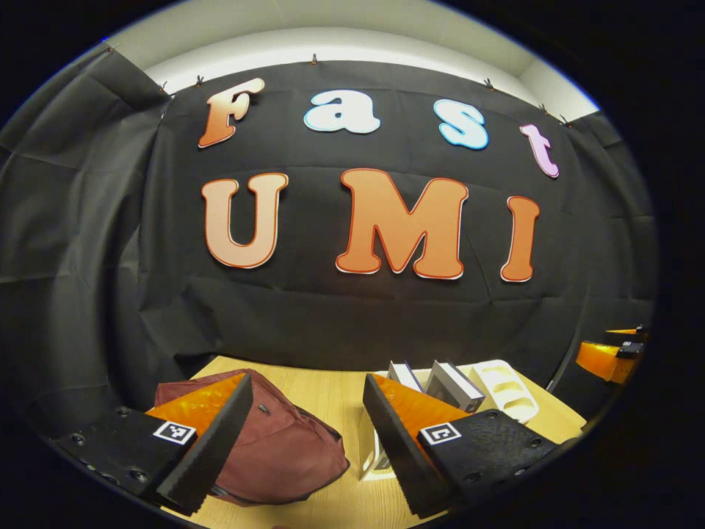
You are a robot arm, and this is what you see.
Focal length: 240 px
distance camera the point at (504,300)
A rough figure will do. Use a full sentence.

Seen from the camera, the point at (504,300) lies at a depth of 618 mm.

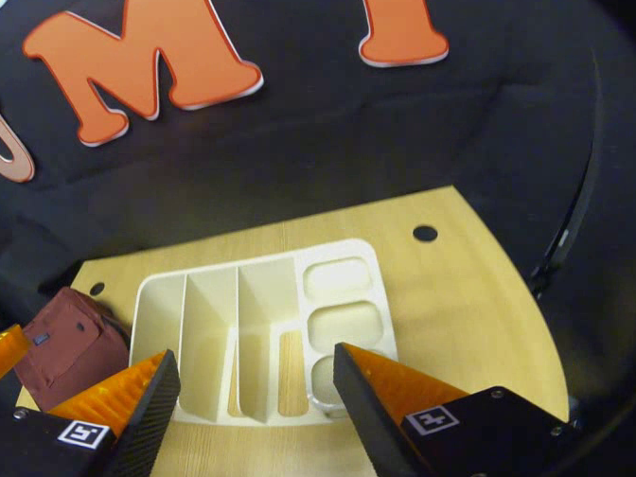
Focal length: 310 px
distance camera the counter at (467,297)
A rough figure will do. Use a full sentence.

Seen from the camera, the counter at (467,297) lies at a depth of 498 mm.

